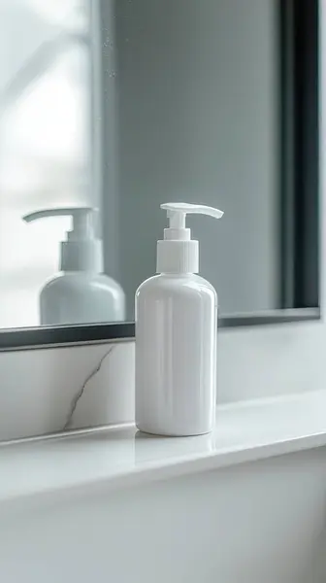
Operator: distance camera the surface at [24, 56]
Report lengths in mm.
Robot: 876
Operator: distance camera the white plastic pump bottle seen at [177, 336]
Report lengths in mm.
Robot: 877
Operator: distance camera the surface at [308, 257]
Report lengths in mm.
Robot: 1075
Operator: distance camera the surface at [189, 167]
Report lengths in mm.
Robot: 988
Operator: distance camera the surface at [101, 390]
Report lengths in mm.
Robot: 916
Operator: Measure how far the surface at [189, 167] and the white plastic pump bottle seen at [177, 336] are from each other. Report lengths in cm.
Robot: 17.8
